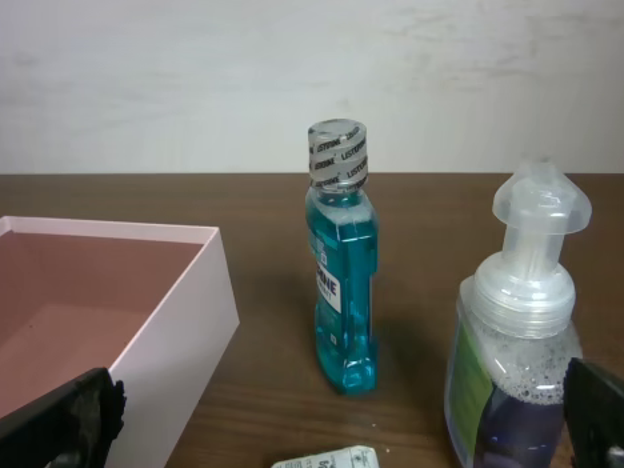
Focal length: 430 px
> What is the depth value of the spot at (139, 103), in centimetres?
Somewhere near 62.8 centimetres.
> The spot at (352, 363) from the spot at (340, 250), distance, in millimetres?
Just about 88 millimetres.
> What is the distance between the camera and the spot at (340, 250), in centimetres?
23.1 centimetres.
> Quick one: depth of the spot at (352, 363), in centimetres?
27.7 centimetres from the camera.
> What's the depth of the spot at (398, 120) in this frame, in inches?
Close to 22.8 inches.
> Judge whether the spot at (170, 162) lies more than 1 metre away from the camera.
no
